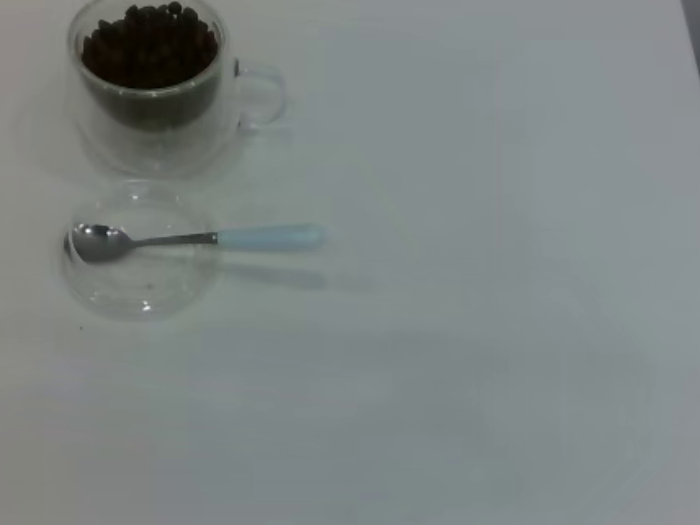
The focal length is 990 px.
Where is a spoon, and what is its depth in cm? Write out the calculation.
Location: (98, 244)
Edge pixels: (71, 243), (321, 243)
Apparent size = 321 - 71 = 250 px
True size ≈ 13.8 cm
Distance from the camera = focal length × true size / apparent size = 990 × 13.8 / 250 = 54.6 cm
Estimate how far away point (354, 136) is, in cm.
60.7
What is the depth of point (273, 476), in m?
0.491
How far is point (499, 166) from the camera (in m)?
0.606
